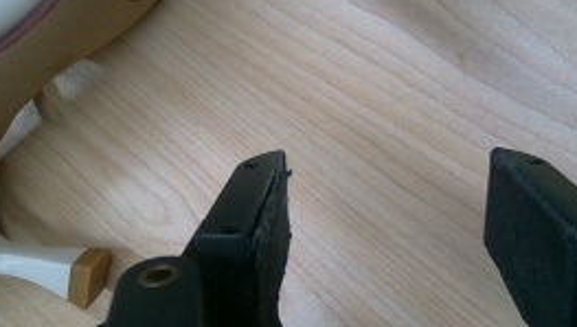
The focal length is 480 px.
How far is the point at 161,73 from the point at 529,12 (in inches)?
5.18

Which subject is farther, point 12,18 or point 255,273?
point 12,18

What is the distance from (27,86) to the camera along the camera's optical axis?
14.8 cm

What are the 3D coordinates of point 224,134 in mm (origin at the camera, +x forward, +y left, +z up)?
(171, 22, 10)

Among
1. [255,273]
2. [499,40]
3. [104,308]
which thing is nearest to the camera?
[255,273]

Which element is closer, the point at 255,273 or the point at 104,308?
the point at 255,273

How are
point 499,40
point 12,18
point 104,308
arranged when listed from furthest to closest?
point 104,308 → point 499,40 → point 12,18

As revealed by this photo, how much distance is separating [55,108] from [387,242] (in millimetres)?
129

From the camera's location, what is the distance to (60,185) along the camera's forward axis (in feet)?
0.60

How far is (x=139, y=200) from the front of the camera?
6.92 inches

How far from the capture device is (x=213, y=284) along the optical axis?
7.4 centimetres

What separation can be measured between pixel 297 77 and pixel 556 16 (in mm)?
91

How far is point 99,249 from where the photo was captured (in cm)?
16.9

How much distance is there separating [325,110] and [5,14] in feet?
0.30

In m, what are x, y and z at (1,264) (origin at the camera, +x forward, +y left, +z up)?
(0.161, 0.088, -0.031)

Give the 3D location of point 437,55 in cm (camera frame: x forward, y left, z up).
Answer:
(15.8, -5.1, 3.7)

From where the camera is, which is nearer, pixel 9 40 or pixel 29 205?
pixel 9 40

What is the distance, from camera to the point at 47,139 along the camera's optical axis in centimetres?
18.5

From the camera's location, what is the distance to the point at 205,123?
0.568 ft

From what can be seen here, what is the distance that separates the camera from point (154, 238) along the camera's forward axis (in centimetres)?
17.4

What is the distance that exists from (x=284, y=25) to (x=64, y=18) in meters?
0.07

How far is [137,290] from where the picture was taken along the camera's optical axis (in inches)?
2.68

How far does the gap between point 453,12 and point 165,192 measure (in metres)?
0.12
